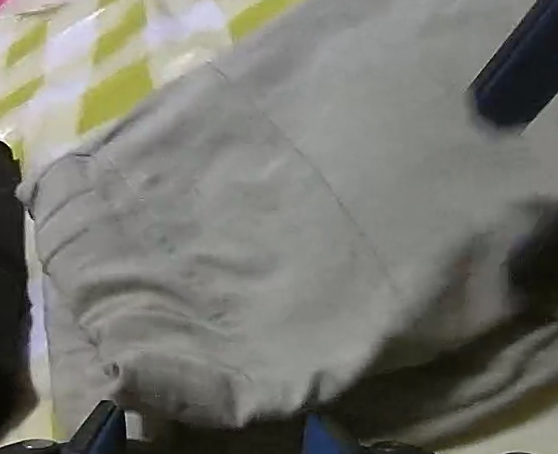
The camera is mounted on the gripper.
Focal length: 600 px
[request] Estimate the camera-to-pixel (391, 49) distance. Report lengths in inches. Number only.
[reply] 8.0
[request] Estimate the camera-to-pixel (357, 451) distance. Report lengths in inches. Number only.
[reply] 4.1
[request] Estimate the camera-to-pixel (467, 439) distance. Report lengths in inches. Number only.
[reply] 6.0
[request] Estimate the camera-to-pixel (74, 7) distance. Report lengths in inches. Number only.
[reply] 22.5
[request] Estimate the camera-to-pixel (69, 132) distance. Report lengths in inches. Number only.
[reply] 14.2
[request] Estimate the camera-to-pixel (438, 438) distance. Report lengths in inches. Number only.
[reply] 6.0
